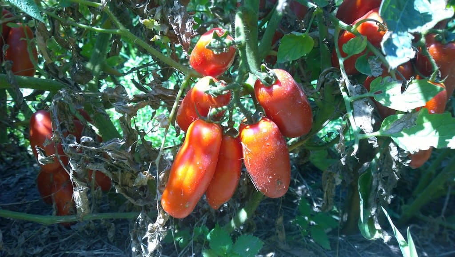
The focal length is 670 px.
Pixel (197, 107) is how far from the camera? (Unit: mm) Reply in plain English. Around 625 millimetres.
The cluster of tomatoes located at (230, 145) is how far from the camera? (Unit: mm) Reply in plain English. Around 625 millimetres.
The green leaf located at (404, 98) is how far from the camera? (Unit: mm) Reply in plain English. Around 608 millimetres.
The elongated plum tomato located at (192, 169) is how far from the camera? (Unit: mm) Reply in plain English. Around 609 millimetres.
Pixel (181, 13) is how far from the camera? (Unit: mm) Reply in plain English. Around 664 millimetres.
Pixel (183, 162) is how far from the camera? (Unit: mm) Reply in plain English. Around 618 millimetres.
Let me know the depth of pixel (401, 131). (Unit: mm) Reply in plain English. Roughly 614 millimetres.
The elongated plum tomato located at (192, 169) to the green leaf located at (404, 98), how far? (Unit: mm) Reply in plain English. ~204 millimetres
